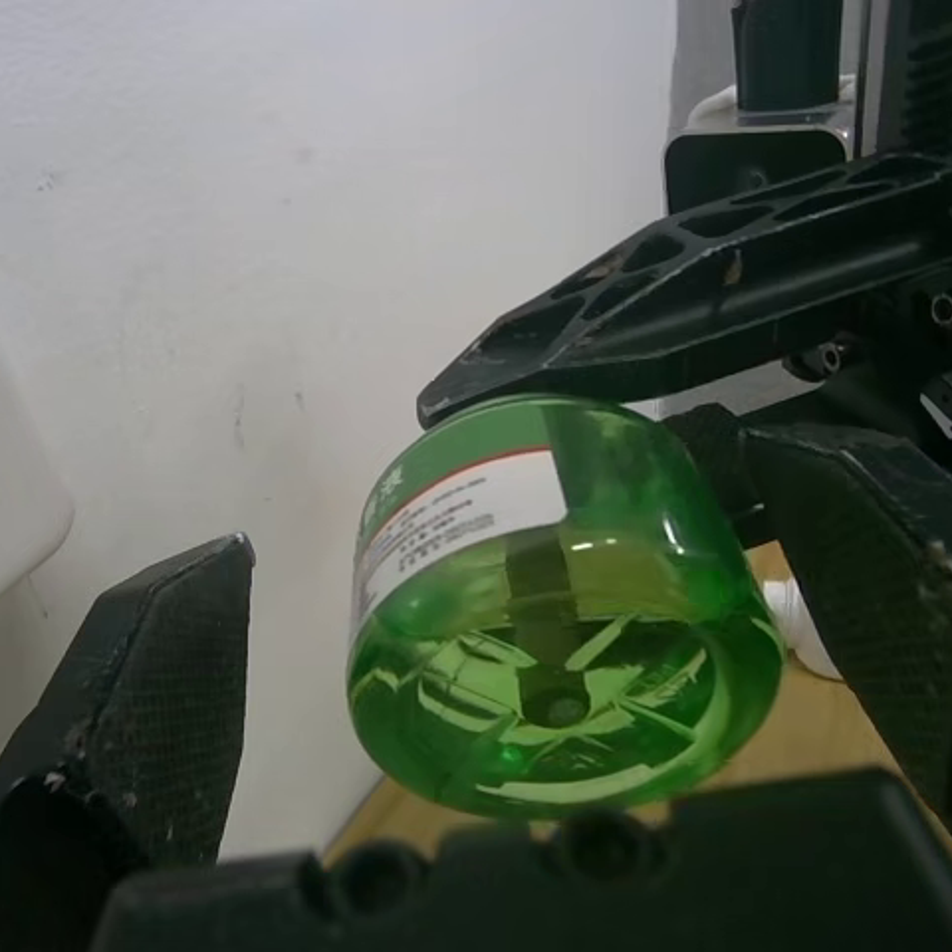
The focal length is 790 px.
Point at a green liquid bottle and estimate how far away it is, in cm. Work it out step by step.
Pixel: (568, 649)
Opposite edges: (354, 607), (764, 607)
Size in pixels = 764 - 354 = 410 px
Physical size ≈ 4.8 cm
Depth = focal length × physical size / size in pixels = 790 × 4.8 / 410 = 9.2 cm
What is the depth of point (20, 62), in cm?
16.0
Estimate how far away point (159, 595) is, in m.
0.08
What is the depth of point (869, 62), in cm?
12.2
